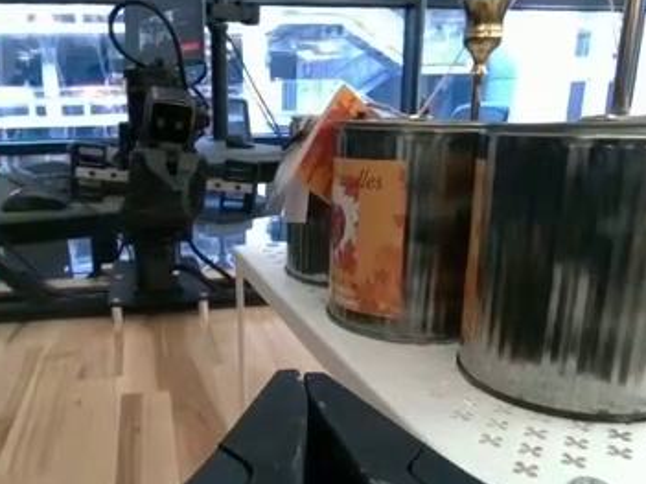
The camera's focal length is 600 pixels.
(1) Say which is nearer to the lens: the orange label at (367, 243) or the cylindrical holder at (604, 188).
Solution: cylindrical holder
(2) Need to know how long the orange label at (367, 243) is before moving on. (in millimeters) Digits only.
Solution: 66
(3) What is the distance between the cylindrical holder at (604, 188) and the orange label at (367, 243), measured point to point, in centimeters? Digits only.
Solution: 9.8
